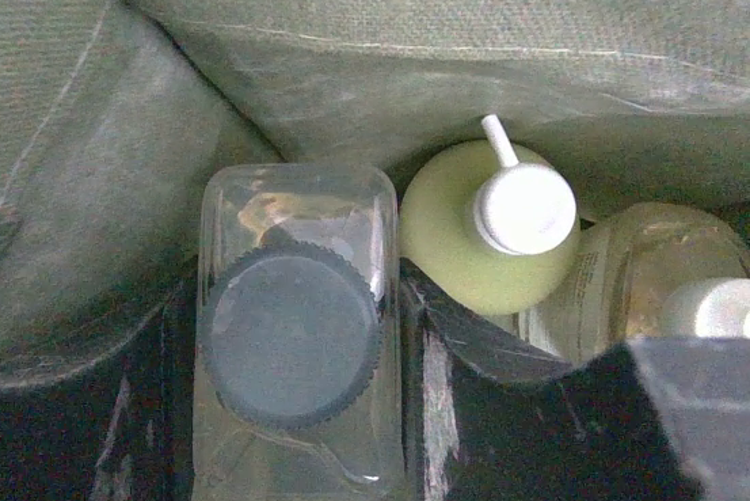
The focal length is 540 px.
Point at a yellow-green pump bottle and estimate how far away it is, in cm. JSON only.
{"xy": [486, 227], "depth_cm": 17.9}
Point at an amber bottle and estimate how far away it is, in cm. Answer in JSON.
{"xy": [642, 274], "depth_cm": 19.0}
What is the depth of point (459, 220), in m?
0.21
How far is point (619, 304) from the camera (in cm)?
19.0
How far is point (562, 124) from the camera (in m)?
0.18
